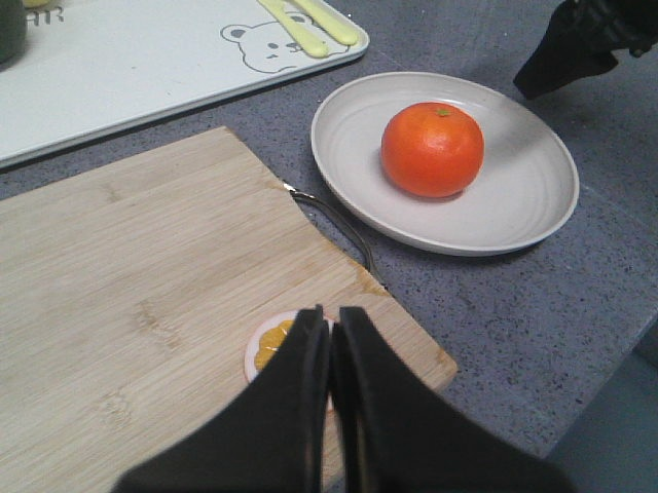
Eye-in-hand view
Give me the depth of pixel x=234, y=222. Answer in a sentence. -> From where the picture was taken, pixel x=234, y=222 is about 31.6 cm away.
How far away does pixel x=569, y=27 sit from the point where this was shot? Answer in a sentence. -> The camera's distance to pixel x=569, y=27 comes out to 33.6 cm.
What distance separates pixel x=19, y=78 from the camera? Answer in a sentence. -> In camera coordinates, pixel x=19, y=78 has a depth of 40.6 cm.
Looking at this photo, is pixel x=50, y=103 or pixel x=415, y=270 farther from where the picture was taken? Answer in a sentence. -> Ranking pixel x=50, y=103 and pixel x=415, y=270 by depth, the farther comes out as pixel x=50, y=103.
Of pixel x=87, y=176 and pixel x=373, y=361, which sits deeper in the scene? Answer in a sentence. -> Of the pair pixel x=87, y=176 and pixel x=373, y=361, the one farther out is pixel x=87, y=176.
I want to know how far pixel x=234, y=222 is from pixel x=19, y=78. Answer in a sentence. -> In the real scene, pixel x=234, y=222 and pixel x=19, y=78 are separated by 23.9 cm, point to point.
